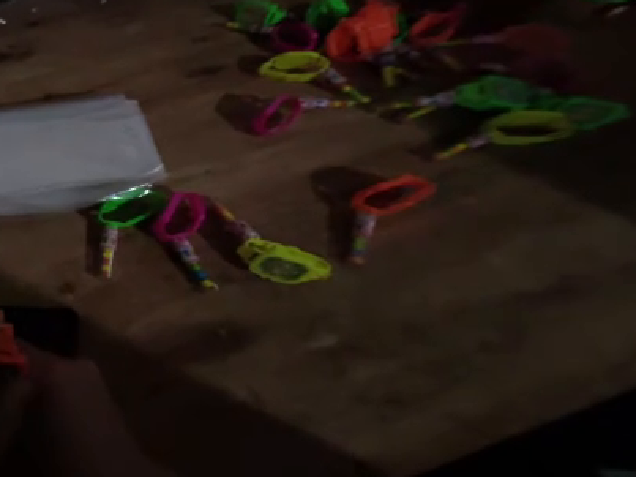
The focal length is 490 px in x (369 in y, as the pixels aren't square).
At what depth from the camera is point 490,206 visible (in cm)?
52.4

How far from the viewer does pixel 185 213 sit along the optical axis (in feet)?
1.377

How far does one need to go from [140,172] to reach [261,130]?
129 mm

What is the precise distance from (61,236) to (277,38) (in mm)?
374

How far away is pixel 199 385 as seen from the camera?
0.360 meters

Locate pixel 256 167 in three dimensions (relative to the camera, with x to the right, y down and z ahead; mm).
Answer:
(-41, -80, 470)

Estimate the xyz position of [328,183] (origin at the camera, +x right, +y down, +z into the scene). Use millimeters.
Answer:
(12, -62, 488)

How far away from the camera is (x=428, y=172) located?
527 millimetres

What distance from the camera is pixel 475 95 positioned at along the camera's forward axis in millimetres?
538

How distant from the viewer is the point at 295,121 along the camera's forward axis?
20.20 inches

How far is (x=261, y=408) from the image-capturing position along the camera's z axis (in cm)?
36.9

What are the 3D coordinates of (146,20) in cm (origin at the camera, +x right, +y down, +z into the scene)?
(-16.5, -34.4, 56.0)

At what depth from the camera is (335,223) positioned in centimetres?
47.0

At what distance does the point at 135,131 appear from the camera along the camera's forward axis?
0.446m
